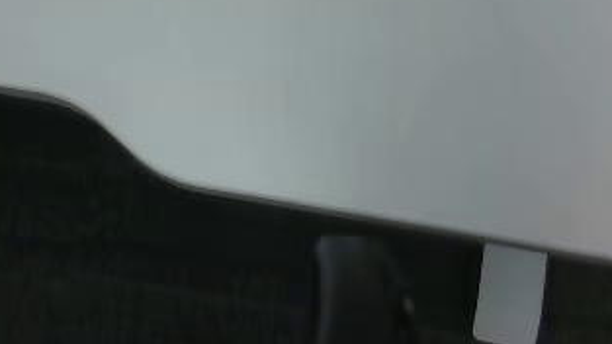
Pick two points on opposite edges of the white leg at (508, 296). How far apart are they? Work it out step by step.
True size ≈ 6.6 cm
Edges: (480, 293), (540, 301)
Size in pixels = √((540 − 480)² + (301 − 293)²) = 61 px
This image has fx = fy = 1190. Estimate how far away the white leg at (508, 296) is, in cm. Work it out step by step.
Depth = focal length × true size / size in pixels = 1190 × 6.6 / 61 = 128.8 cm
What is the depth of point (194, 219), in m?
1.392
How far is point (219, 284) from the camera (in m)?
1.369
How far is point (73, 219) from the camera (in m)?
1.405
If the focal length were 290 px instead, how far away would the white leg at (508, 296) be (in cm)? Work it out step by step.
Depth = focal length × true size / size in pixels = 290 × 6.6 / 61 = 31.4 cm
